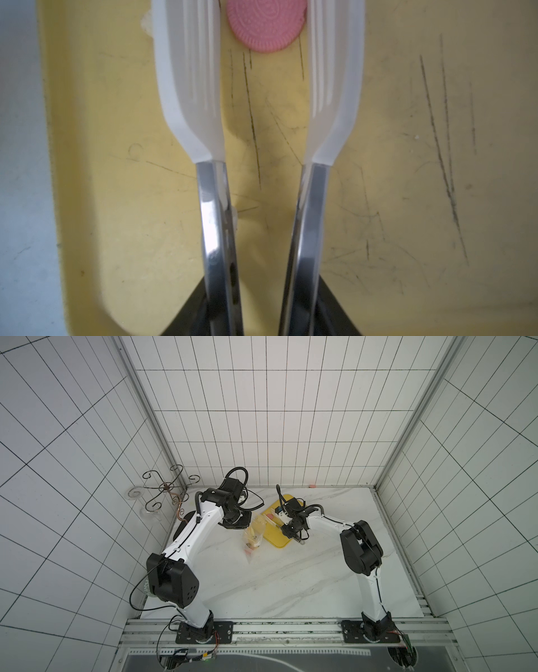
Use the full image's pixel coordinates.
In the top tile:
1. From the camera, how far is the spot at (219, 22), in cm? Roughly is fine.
10 cm or so.
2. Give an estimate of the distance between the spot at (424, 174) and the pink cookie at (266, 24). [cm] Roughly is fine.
Best guess: 12 cm.
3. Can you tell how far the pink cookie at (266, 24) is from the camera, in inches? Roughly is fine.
Roughly 4 in from the viewpoint.
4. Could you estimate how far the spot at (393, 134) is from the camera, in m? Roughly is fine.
Roughly 0.11 m.
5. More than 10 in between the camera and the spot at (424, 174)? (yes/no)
no
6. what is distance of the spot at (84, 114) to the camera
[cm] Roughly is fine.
Its depth is about 10 cm.
